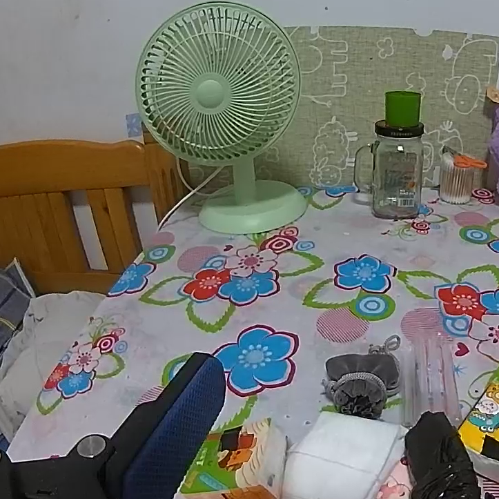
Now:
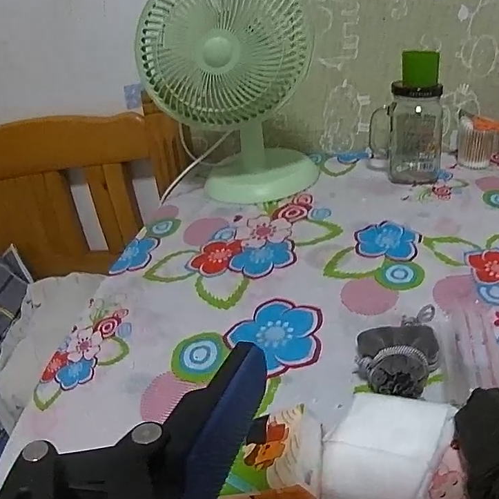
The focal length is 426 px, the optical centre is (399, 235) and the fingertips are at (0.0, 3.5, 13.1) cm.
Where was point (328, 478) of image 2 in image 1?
[288, 483]
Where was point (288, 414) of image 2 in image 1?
[257, 426]
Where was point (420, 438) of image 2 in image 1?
[372, 453]
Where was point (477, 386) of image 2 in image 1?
[427, 410]
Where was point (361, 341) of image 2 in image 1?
[329, 366]
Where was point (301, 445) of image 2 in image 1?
[265, 453]
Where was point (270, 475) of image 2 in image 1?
[238, 476]
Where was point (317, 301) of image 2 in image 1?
[295, 328]
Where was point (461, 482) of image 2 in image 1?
[407, 494]
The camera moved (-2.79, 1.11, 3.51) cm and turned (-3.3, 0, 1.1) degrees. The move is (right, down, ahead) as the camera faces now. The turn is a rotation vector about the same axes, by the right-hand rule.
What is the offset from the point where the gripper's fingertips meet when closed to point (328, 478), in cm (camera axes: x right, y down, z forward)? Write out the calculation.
Same point in image 1: (288, 483)
Lens distortion: too large to triangulate
Estimated depth: about 20.3 cm
Right of the camera: about -3.9 cm
Down from the camera: about 13.2 cm
Offset = (right, down, depth) - fingertips = (-3.9, 13.2, 20.3) - (0.0, 3.5, 13.1) = (-3.9, 9.7, 7.2) cm
Between the fingers? no
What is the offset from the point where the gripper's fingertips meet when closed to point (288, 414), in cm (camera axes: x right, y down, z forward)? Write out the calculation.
Same point in image 1: (257, 426)
Lens distortion: too large to triangulate
Estimated depth: about 21.8 cm
Right of the camera: about -6.2 cm
Down from the camera: about 10.0 cm
Offset = (right, down, depth) - fingertips = (-6.2, 10.0, 21.8) - (0.0, 3.5, 13.1) = (-6.2, 6.5, 8.7) cm
Between the fingers? no
